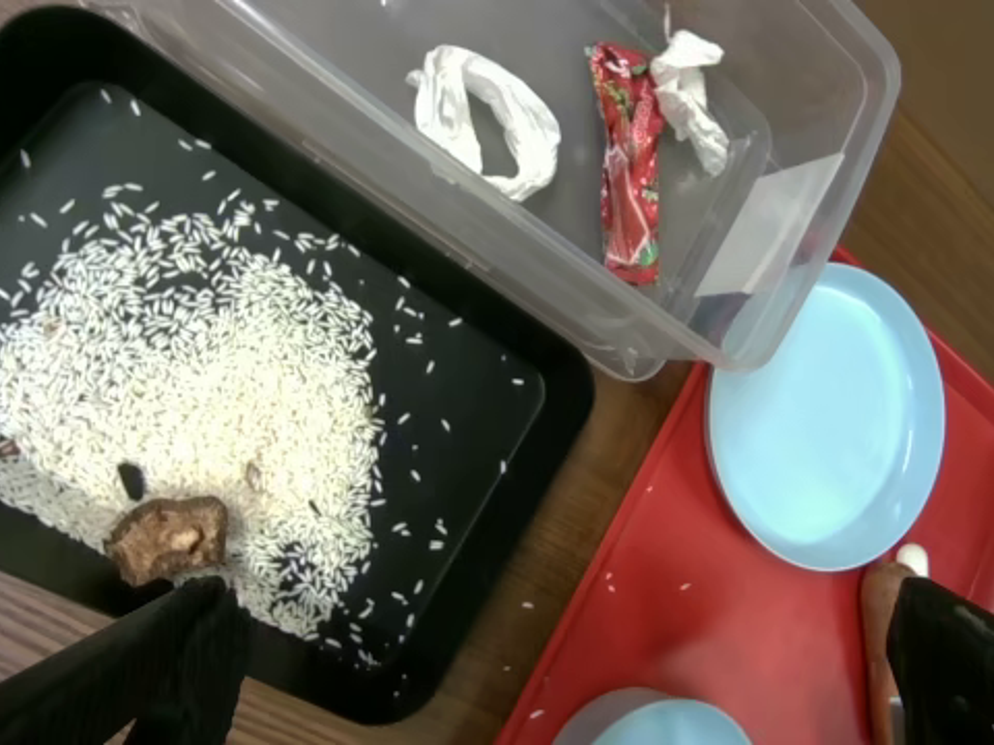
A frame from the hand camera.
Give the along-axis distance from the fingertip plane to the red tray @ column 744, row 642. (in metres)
0.213
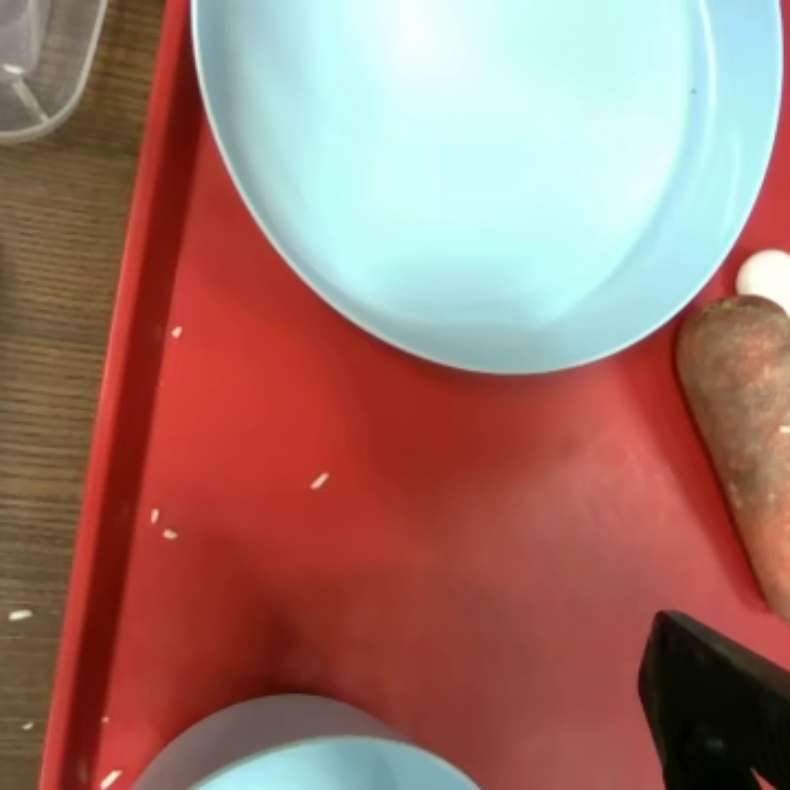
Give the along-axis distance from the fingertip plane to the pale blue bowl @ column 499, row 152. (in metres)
0.159
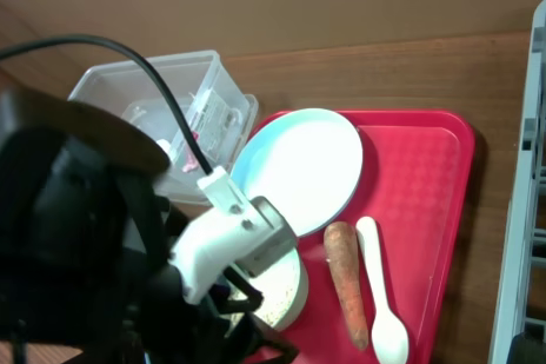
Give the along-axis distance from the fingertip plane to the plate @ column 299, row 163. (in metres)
0.402
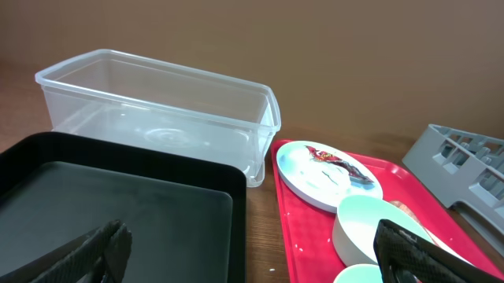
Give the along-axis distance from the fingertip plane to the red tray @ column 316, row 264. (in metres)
0.130
